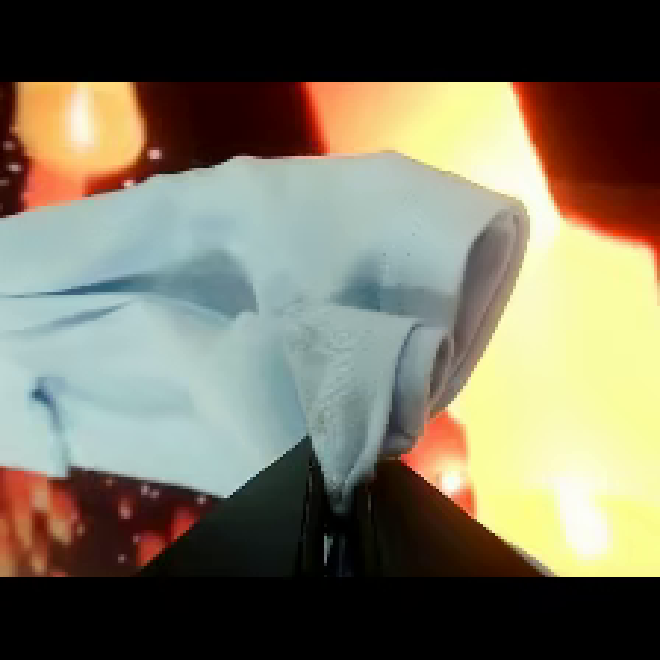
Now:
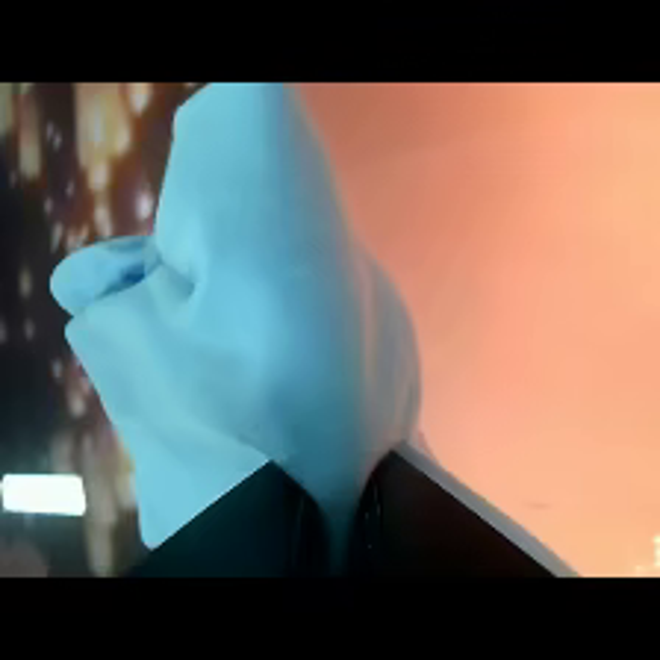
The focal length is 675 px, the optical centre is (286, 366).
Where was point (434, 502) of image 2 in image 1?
on the gripper
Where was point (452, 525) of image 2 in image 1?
on the gripper
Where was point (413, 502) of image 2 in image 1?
on the gripper
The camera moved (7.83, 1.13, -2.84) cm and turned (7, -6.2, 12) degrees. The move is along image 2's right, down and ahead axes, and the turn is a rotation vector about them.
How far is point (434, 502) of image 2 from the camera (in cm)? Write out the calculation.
Match in image 1: it moves with the camera, so can't triangulate
Depth ≈ 12.9 cm
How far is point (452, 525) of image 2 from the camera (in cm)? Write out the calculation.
Match in image 1: it moves with the camera, so can't triangulate
Depth ≈ 11.8 cm
